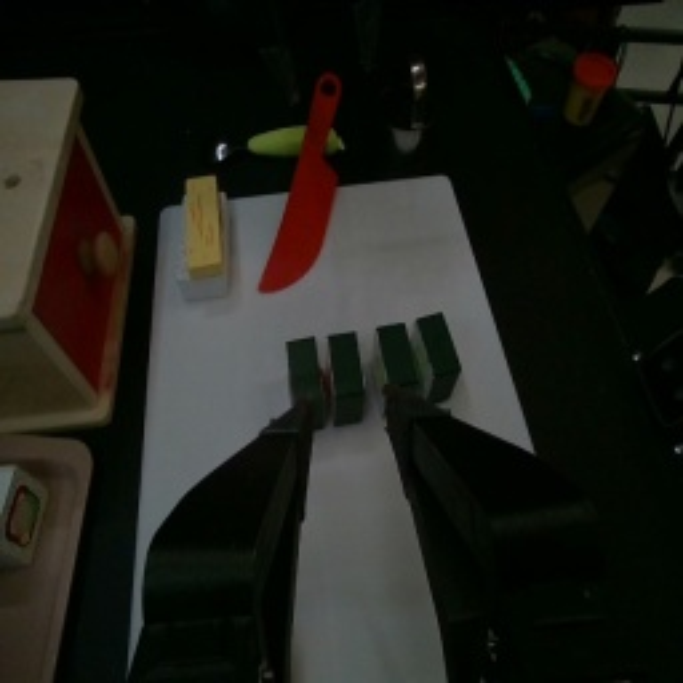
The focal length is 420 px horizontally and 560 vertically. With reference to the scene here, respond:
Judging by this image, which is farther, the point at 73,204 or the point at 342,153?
the point at 342,153

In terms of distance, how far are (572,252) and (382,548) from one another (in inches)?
10.84

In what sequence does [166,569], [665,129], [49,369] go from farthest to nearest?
[665,129]
[49,369]
[166,569]

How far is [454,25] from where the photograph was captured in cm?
52.8

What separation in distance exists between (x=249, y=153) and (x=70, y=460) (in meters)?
0.275

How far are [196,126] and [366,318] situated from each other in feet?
0.869

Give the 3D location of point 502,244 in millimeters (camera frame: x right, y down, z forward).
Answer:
(151, -71, 393)

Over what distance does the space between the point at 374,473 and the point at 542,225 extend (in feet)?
0.828

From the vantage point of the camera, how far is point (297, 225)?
0.387m

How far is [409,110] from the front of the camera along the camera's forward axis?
0.412m

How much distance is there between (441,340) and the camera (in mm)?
298

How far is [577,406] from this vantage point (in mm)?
329

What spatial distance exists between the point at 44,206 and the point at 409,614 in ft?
0.976

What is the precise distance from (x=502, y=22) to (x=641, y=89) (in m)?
0.552

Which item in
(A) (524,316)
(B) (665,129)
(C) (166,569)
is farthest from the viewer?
(B) (665,129)

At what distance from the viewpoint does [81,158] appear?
1.018 feet

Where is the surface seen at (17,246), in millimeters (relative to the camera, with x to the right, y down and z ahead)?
(-189, -43, 240)

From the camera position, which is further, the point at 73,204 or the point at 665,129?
the point at 665,129

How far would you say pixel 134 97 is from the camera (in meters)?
0.477

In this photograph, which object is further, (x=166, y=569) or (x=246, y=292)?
(x=246, y=292)

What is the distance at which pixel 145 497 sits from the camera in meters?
0.293

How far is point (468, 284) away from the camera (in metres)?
0.371

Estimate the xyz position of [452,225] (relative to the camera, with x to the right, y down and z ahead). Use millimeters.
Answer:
(105, -85, 398)
